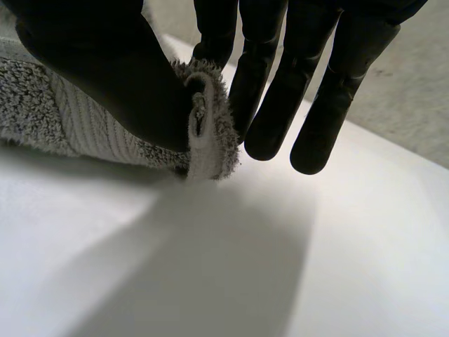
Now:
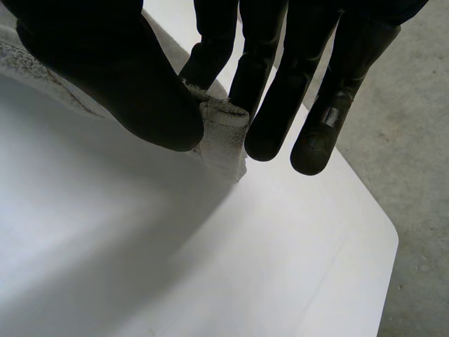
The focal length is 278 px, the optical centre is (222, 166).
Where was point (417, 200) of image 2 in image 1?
out of view
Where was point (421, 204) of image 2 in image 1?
out of view
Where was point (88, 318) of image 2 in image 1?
out of view
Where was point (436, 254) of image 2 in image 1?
out of view
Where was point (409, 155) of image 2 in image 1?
[426, 78]
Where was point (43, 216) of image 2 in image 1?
out of view
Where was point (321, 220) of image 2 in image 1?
[383, 184]
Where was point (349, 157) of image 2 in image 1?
[355, 117]
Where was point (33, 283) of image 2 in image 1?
out of view
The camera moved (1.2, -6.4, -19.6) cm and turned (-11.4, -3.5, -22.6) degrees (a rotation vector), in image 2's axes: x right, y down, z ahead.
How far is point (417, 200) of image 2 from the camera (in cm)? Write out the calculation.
In image 1: out of view, so can't triangulate
Depth by eye ≈ 65.9 cm
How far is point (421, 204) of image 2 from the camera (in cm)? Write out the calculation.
In image 1: out of view, so can't triangulate
Depth by eye ≈ 65.7 cm
